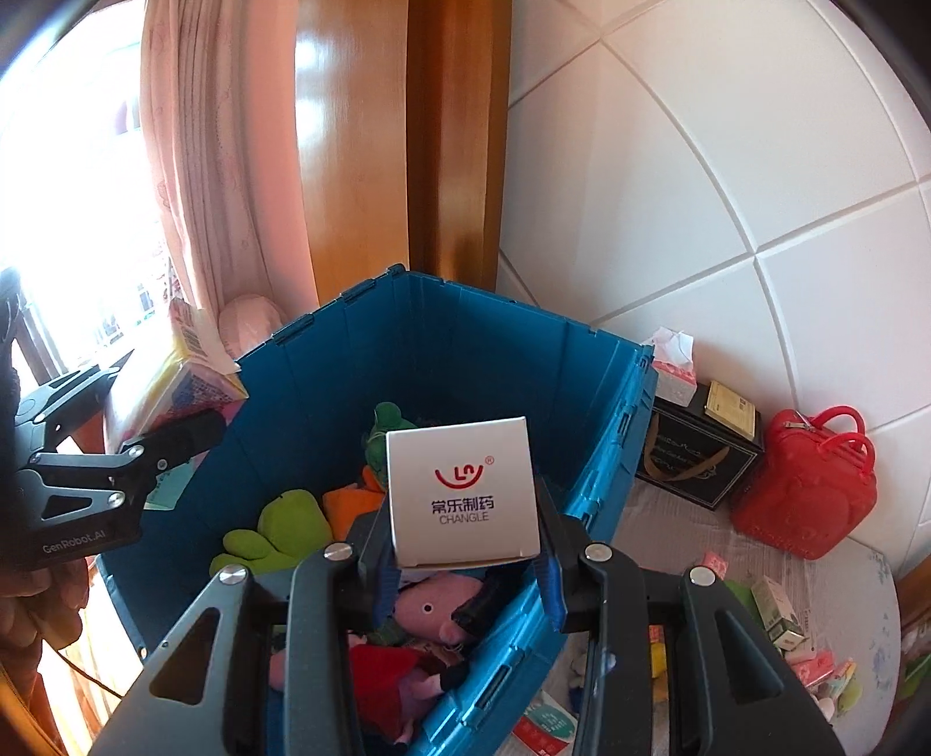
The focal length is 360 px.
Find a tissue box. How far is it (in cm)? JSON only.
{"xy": [675, 367], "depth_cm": 48.5}
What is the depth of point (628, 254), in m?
0.527
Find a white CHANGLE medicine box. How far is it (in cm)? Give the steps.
Position in the image: (463, 495)
Edge pixels: (390, 503), (533, 488)
Size in the image = sqrt((533 - 390)^2 + (503 - 488)^2) = 144 px
True size ≈ 3.5 cm
Distance from the camera = focal length * true size / size in the image = 360 * 3.5 / 144 = 8.8 cm
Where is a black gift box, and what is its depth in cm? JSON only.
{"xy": [693, 460], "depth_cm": 51.6}
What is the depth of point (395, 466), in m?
0.087
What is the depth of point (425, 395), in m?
0.653
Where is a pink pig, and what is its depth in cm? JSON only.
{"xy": [437, 605], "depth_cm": 34.7}
